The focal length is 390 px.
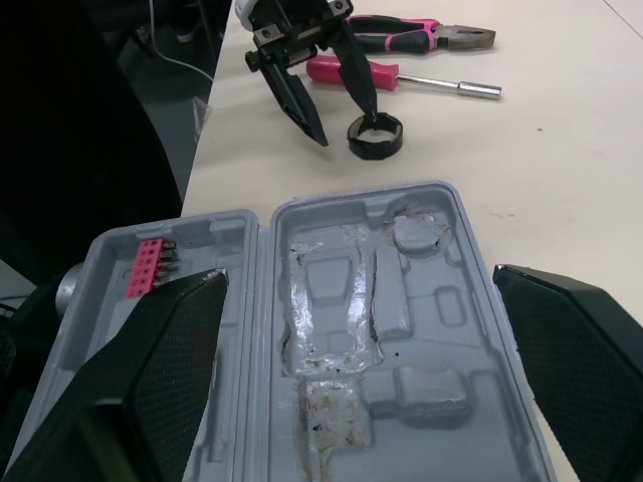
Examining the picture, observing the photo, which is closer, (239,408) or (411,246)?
(239,408)

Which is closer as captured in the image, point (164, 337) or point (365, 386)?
point (164, 337)

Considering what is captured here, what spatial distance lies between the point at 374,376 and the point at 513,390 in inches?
2.48

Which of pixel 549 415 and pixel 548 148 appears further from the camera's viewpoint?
pixel 548 148

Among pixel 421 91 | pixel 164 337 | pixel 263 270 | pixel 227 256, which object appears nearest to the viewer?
pixel 164 337

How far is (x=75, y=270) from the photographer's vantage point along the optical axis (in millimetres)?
303

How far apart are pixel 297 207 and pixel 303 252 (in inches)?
1.19

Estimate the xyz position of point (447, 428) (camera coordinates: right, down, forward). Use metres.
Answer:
(0.058, 0.089, 0.183)

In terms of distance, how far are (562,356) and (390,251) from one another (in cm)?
16.3

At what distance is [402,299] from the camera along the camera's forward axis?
213 millimetres

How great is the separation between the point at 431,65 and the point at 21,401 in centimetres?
41.1

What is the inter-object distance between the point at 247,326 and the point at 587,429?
0.553 ft

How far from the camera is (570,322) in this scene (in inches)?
2.79

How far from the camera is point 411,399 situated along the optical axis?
0.590 feet

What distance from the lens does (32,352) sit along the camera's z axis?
248 millimetres

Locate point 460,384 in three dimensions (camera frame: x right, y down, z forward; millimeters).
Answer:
(63, 67, 180)

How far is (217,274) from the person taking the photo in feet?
0.318

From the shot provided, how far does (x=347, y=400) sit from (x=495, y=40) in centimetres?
36.4

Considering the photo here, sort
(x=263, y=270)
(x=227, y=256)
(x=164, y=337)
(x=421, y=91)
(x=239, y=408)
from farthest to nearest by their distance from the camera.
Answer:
1. (x=421, y=91)
2. (x=227, y=256)
3. (x=263, y=270)
4. (x=239, y=408)
5. (x=164, y=337)

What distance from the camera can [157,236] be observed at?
0.973 ft

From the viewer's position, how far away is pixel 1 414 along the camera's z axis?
0.220 m

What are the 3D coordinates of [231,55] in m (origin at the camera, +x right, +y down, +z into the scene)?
(-0.114, -0.225, 0.483)

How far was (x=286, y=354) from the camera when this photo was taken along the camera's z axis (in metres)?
0.210
